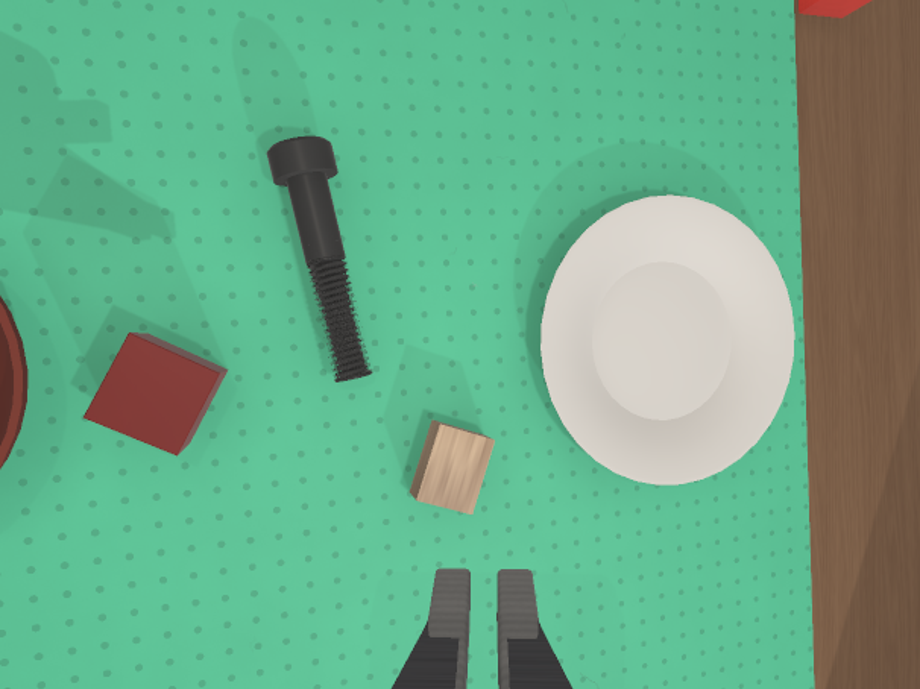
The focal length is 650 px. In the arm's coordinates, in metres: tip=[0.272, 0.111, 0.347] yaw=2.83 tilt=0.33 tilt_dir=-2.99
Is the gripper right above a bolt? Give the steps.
Bolt: pixel (321, 243)
Going straight down, the gripper lands at: (348, 418)
Offset right in the picture ≈ -0.015 m
Offset up in the picture ≈ 0.086 m
Picture right, in the arm's axes = (cos(yaw), sin(yaw)) = (cos(2.83), sin(2.83)) = (-0.952, 0.307)
Picture up, in the arm's axes = (-sin(yaw), cos(yaw)) = (-0.307, -0.952)
Move = offset right · picture right + offset up · picture up = -0.015 · (-0.952, 0.307) + 0.086 · (-0.307, -0.952) = (-0.012, -0.086) m
New position = tip + move = (0.272, 0.111) + (-0.012, -0.086) = (0.260, 0.025) m
Distance to move = √((-0.012)² + (-0.086)²) = 0.087 m
Lined up (within 0.02 m)? 0.087 ≥ 0.02, so no
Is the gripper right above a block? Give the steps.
Block: pixel (451, 468)
Going straight down, the gripper lands at: (348, 418)
Offset right in the picture ≈ 0.050 m
Offset up in the picture ≈ -0.025 m
Picture right, in the arm's axes = (cos(yaw), sin(yaw)) = (cos(2.83), sin(2.83)) = (-0.952, 0.307)
Picture up, in the arm's axes = (-sin(yaw), cos(yaw)) = (-0.307, -0.952)
Move = offset right · picture right + offset up · picture up = 0.050 · (-0.952, 0.307) + (-0.025) · (-0.307, -0.952) = (-0.040, 0.039) m
New position = tip + move = (0.272, 0.111) + (-0.040, 0.039) = (0.232, 0.150) m
Distance to move = √((-0.040)² + 0.039²) = 0.056 m
Lined up (within 0.02 m)? 0.056 ≥ 0.02, so no
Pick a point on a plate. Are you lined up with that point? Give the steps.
Plate: pixel (667, 340)
Going straight down, the gripper lands at: (348, 418)
Offset right in the picture ≈ 0.186 m
Offset up in the picture ≈ 0.042 m
Picture right, in the arm's axes = (cos(yaw), sin(yaw)) = (cos(2.83), sin(2.83)) = (-0.952, 0.307)
Picture up, in the arm's axes = (-sin(yaw), cos(yaw)) = (-0.307, -0.952)
Move = offset right · picture right + offset up · picture up = 0.186 · (-0.952, 0.307) + 0.042 · (-0.307, -0.952) = (-0.190, 0.017) m
New position = tip + move = (0.272, 0.111) + (-0.190, 0.017) = (0.082, 0.128) m
Distance to move = √((-0.190)² + 0.017²) = 0.191 m
Lined up (within 0.02 m)? 0.191 ≥ 0.02, so no
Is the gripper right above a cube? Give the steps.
Cube: pixel (155, 392)
Going straight down, the gripper lands at: (348, 418)
Offset right in the picture ≈ -0.084 m
Offset up in the picture ≈ 0.017 m
Picture right, in the arm's axes = (cos(yaw), sin(yaw)) = (cos(2.83), sin(2.83)) = (-0.952, 0.307)
Picture up, in the arm's axes = (-sin(yaw), cos(yaw)) = (-0.307, -0.952)
Move = offset right · picture right + offset up · picture up = -0.084 · (-0.952, 0.307) + 0.017 · (-0.307, -0.952) = (0.075, -0.042) m
New position = tip + move = (0.272, 0.111) + (0.075, -0.042) = (0.347, 0.069) m
Distance to move = √(0.075² + (-0.042)²) = 0.086 m
Lined up (within 0.02 m)? 0.086 ≥ 0.02, so no
